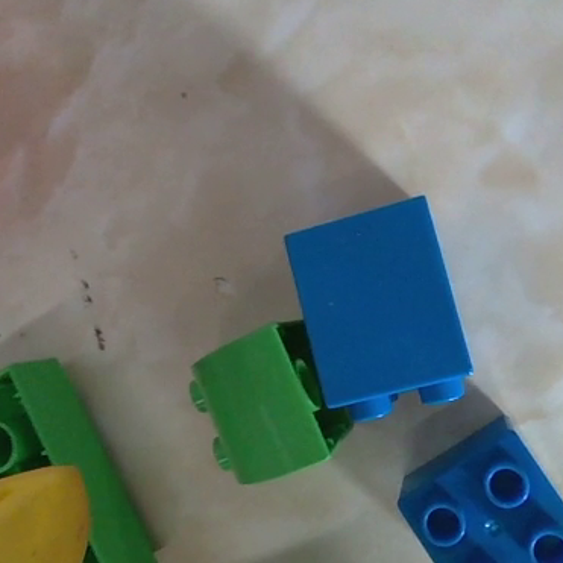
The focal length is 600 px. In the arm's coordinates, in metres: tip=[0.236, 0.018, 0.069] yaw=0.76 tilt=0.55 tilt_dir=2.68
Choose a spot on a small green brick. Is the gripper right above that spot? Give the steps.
Small green brick: at (261, 402)
Spot straight below the gripper: (392, 422)
Error right in the picture: about -0.024 m
Error up in the picture: about 0.009 m
Picture right, in the arm's axes = (cos(yaw), sin(yaw)) = (cos(0.76), sin(0.76)) = (0.725, 0.689)
Picture up, in the arm's axes = (-sin(yaw), cos(yaw)) = (-0.689, 0.725)
Move = error right * picture right + error up * picture up = -0.024 * (0.725, 0.689) + 0.009 * (-0.689, 0.725) = (-0.024, -0.010) m
Goal = tip + move = (0.236, 0.018) + (-0.024, -0.010) = (0.212, 0.008) m
Length of the move = sqrt((-0.024)^2 + (-0.010)^2) = 0.026 m
Lined up (within 0.02 m)? 0.026 >= 0.02, so no
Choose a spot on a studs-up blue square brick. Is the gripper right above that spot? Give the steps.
Studs-up blue square brick: at (496, 516)
Spot straight below the gripper: (392, 422)
Error right in the picture: about 0.025 m
Error up in the picture: about -0.016 m
Picture right, in the arm's axes = (cos(yaw), sin(yaw)) = (cos(0.76), sin(0.76)) = (0.725, 0.689)
Picture up, in the arm's axes = (-sin(yaw), cos(yaw)) = (-0.689, 0.725)
Move = error right * picture right + error up * picture up = 0.025 * (0.725, 0.689) + (-0.016) * (-0.689, 0.725) = (0.029, 0.006) m
Goal = tip + move = (0.236, 0.018) + (0.029, 0.006) = (0.265, 0.024) m
Length of the move = sqrt(0.029^2 + 0.006^2) = 0.030 m
Lined up (within 0.02 m)? 0.030 >= 0.02, so no
